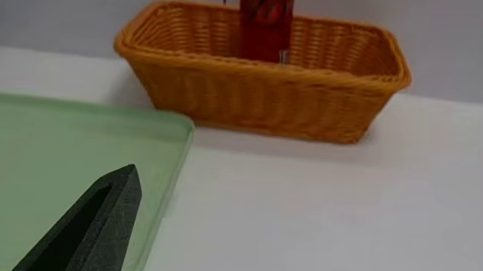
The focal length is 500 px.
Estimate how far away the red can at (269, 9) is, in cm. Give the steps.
True size ≈ 5.3 cm
Edges: (240, 7), (291, 11)
Size in the image = √((291 - 240)² + (11 - 7)²) = 51 px
Depth = focal length × true size / size in the image = 500 × 5.3 / 51 = 52.0 cm
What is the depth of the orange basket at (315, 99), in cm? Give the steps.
True size ≈ 26.4 cm
Edges: (118, 53), (399, 90)
Size in the image = √((399 - 118)² + (90 - 53)²) = 283 px
Depth = focal length × true size / size in the image = 500 × 26.4 / 283 = 46.6 cm
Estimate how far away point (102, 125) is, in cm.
51.1
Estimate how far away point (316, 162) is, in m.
0.51
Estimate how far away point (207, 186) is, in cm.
45.0
